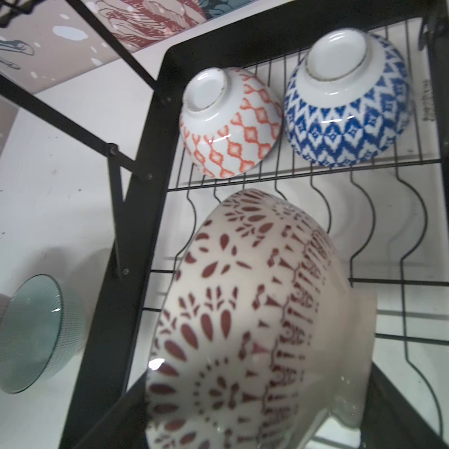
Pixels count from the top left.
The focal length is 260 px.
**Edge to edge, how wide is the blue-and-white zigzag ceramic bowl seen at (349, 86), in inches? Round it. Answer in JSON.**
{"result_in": 4}

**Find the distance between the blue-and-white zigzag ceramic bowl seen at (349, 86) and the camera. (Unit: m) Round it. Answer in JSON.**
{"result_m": 0.19}

